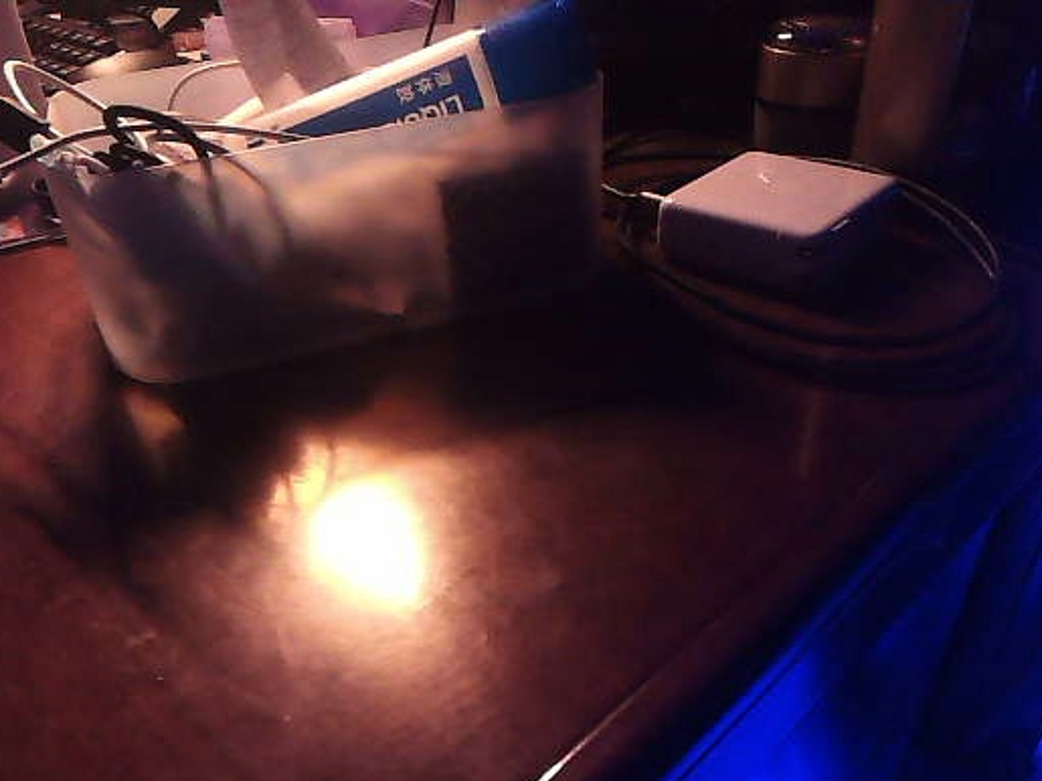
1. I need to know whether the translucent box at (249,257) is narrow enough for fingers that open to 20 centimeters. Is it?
yes
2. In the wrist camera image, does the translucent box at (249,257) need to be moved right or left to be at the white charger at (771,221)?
right
